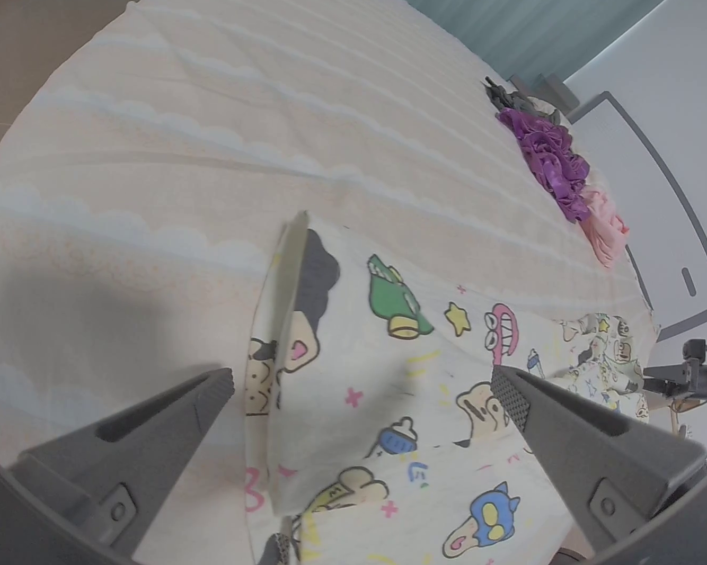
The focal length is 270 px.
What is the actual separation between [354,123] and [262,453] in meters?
0.236

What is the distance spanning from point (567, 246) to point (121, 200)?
0.585 meters

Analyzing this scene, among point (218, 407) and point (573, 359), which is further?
point (573, 359)

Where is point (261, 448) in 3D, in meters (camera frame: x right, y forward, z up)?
(-0.037, 0.104, -0.069)

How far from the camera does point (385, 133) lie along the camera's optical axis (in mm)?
228

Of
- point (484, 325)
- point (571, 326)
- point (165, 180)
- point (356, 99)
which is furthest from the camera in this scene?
point (571, 326)

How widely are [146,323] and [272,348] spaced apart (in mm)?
54

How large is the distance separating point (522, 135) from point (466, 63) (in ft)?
1.107

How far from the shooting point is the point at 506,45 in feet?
3.629

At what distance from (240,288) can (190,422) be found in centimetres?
6.6

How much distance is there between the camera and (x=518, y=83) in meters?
1.368

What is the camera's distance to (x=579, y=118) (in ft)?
4.104

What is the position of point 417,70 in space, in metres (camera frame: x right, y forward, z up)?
(0.103, 0.353, 0.337)

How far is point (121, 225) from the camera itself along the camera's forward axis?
100 millimetres

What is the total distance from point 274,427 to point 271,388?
1.7 centimetres

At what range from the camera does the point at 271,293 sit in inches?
5.10

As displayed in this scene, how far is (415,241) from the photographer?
197 mm

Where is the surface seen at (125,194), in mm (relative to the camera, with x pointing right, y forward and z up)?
(-109, 104, 38)

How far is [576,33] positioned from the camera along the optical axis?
37.53 inches

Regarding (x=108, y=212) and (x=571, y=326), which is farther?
(x=571, y=326)

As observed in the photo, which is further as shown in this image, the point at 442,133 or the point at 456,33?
the point at 456,33

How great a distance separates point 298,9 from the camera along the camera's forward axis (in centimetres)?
25.2

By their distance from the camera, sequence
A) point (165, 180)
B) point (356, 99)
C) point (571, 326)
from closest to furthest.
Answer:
1. point (165, 180)
2. point (356, 99)
3. point (571, 326)
